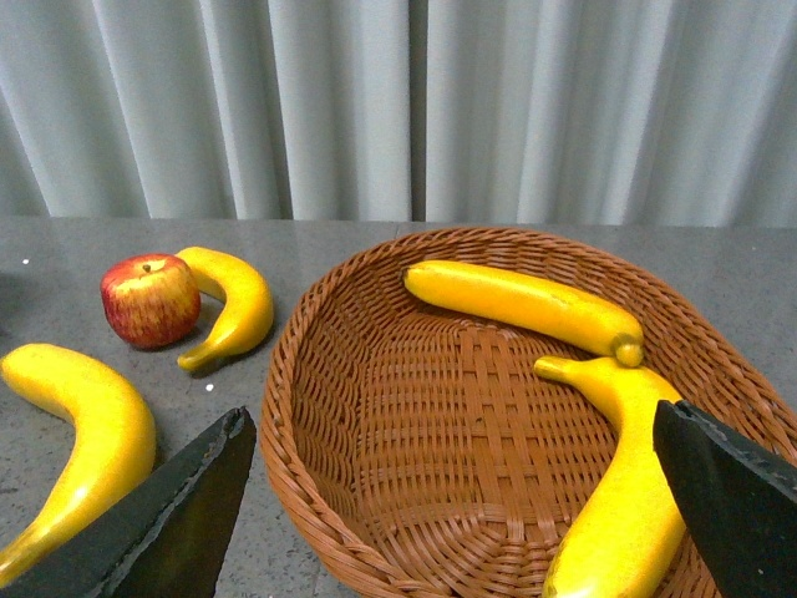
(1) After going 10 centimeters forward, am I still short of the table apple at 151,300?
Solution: yes
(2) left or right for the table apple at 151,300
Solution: Measured against the claw, the table apple at 151,300 lies left.
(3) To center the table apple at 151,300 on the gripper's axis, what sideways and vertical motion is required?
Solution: To line the gripper up with the table apple at 151,300 in its own frame, it should move 19.3 centimeters to the left and 11.1 centimeters down.
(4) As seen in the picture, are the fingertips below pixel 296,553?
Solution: No.
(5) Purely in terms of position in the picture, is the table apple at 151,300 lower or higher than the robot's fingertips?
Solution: The table apple at 151,300 is higher in the picture.
